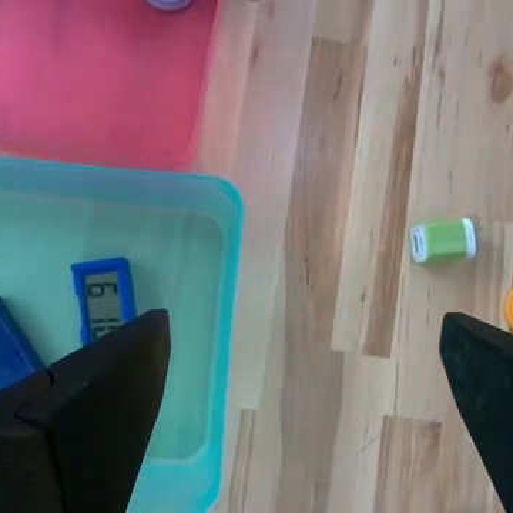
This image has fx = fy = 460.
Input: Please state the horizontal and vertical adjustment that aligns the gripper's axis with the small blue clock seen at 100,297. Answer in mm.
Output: 120mm left, then 69mm down
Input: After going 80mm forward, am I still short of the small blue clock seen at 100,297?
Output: yes
